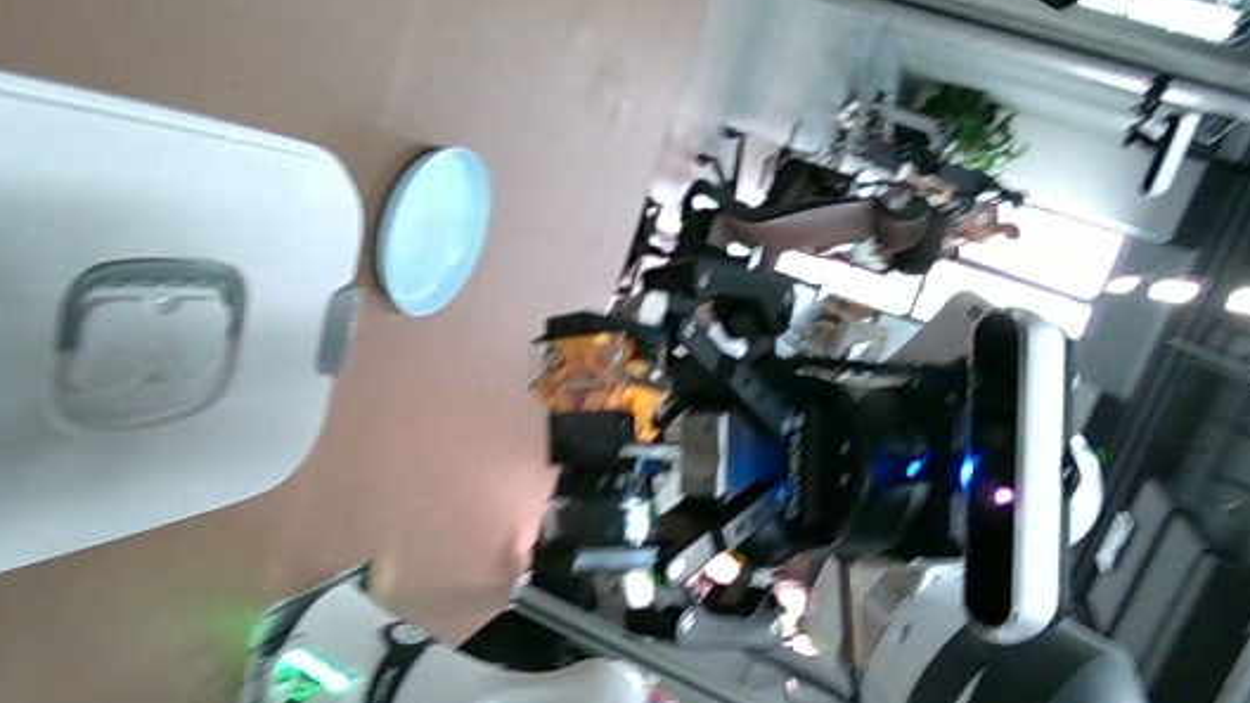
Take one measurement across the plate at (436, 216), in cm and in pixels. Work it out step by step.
Physical size ≈ 18.1 cm
Edge pixels: (412, 312), (453, 147)
Size in pixels = √((453 - 412)² + (312 - 147)²) = 170 px
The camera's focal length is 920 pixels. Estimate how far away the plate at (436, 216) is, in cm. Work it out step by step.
Distance = focal length × physical size / size in pixels = 920 × 18.1 / 170 = 98.0 cm
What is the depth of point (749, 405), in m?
0.327
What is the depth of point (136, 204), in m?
0.455
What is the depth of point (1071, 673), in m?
0.395
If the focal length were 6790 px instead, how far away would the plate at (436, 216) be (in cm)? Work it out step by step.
Distance = focal length × physical size / size in pixels = 6790 × 18.1 / 170 = 722.9 cm
